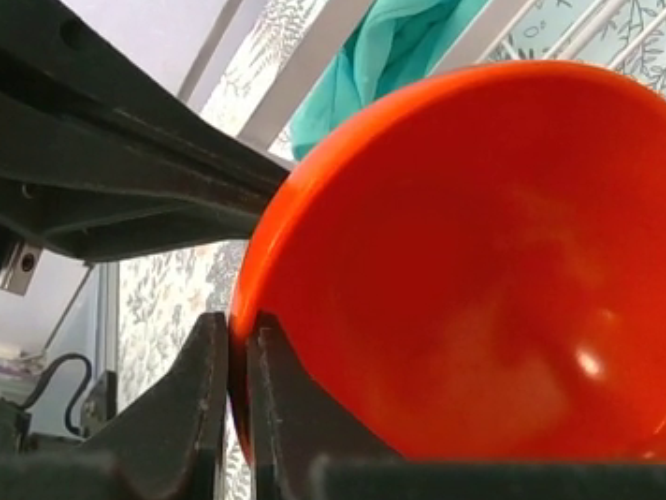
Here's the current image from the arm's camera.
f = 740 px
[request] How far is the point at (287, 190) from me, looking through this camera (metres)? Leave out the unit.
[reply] 0.143
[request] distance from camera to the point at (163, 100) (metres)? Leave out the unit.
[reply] 0.181
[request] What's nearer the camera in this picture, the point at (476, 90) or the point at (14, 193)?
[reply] point at (476, 90)
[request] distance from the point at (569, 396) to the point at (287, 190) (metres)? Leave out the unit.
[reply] 0.096
